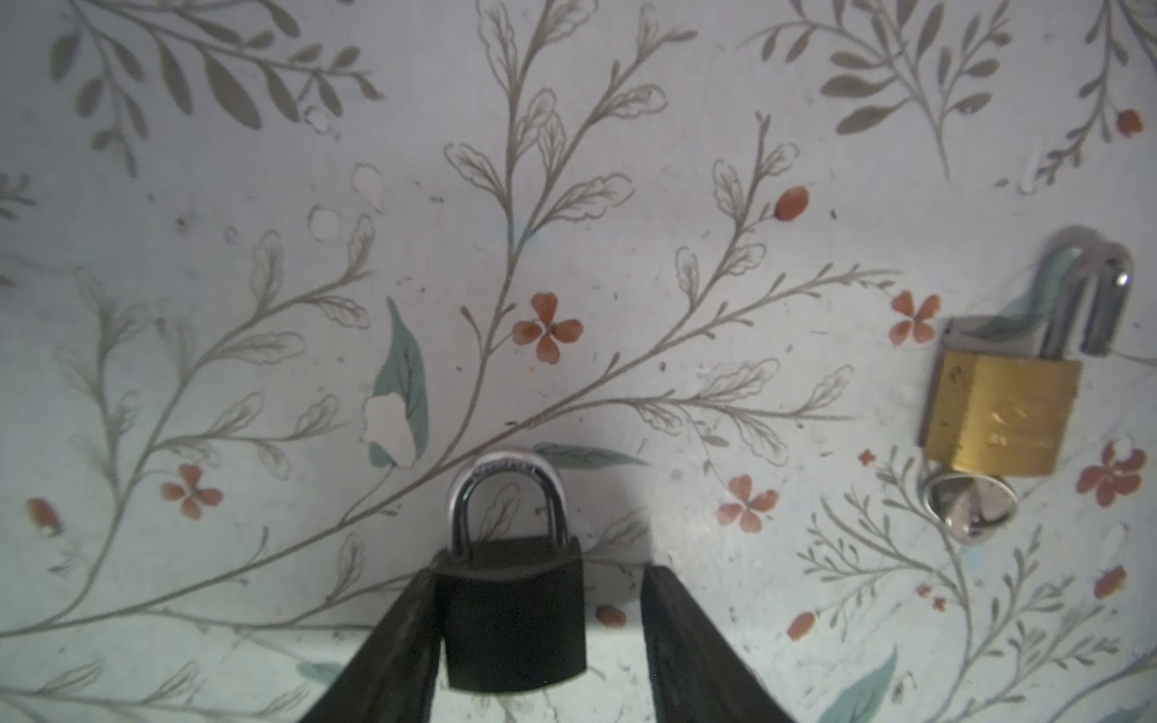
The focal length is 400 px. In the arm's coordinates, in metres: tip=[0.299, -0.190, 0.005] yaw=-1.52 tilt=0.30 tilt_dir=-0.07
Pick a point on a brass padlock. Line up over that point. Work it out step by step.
Brass padlock: at (1001, 419)
Going straight down, the gripper lands at: (540, 591)
Offset right in the picture ≈ 0.098 m
Offset up in the picture ≈ 0.039 m
Picture right, in the arm's axes = (cos(yaw), sin(yaw)) = (cos(-1.52), sin(-1.52)) = (0.051, -0.999)
Picture up, in the arm's axes = (-sin(yaw), cos(yaw)) = (0.999, 0.051)
Move = offset right * picture right + offset up * picture up = 0.098 * (0.051, -0.999) + 0.039 * (0.999, 0.051) = (0.044, -0.096) m
Goal = tip + move = (0.299, -0.190) + (0.044, -0.096) = (0.343, -0.286) m
Length of the move = sqrt(0.044^2 + (-0.096)^2) = 0.106 m
Lined up before moving (within 0.02 m)? 0.106 >= 0.02, so no
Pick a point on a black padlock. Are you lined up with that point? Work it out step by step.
Black padlock: at (513, 619)
Going straight down, the gripper lands at: (540, 591)
Offset right in the picture ≈ -0.007 m
Offset up in the picture ≈ 0.003 m
Picture right, in the arm's axes = (cos(yaw), sin(yaw)) = (cos(-1.52), sin(-1.52)) = (0.051, -0.999)
Picture up, in the arm's axes = (-sin(yaw), cos(yaw)) = (0.999, 0.051)
Move = offset right * picture right + offset up * picture up = -0.007 * (0.051, -0.999) + 0.003 * (0.999, 0.051) = (0.003, 0.007) m
Goal = tip + move = (0.299, -0.190) + (0.003, 0.007) = (0.302, -0.183) m
Length of the move = sqrt(0.003^2 + 0.007^2) = 0.008 m
Lined up (within 0.02 m)? 0.008 < 0.02, so yes
